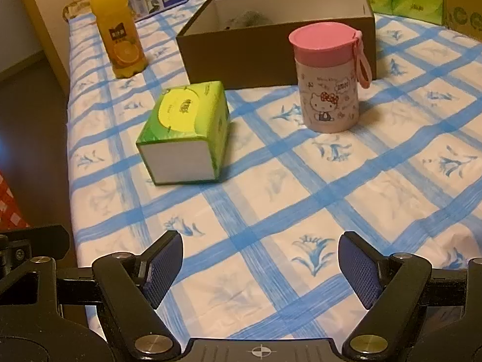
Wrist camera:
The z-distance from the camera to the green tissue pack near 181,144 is 0.451 meters.
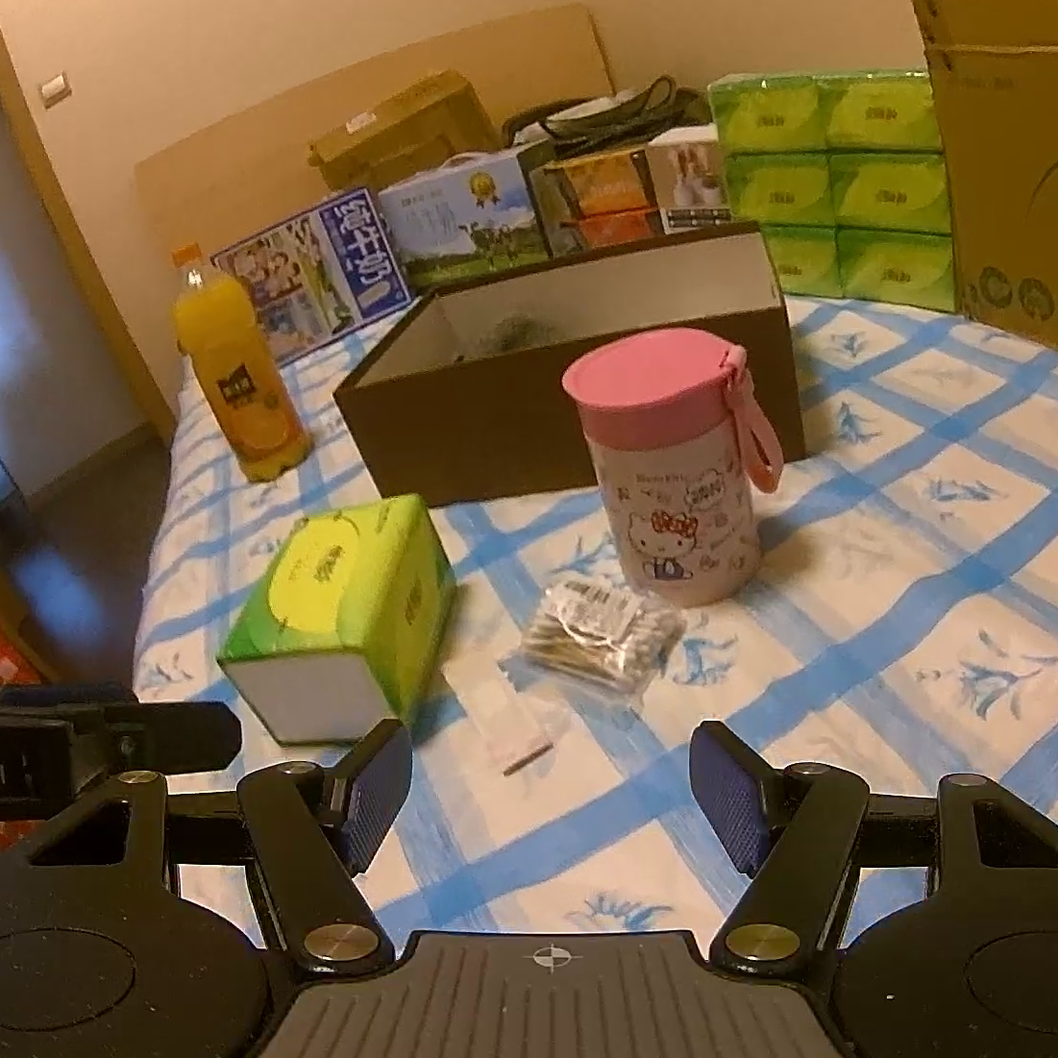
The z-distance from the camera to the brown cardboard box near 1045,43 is 0.333 meters.
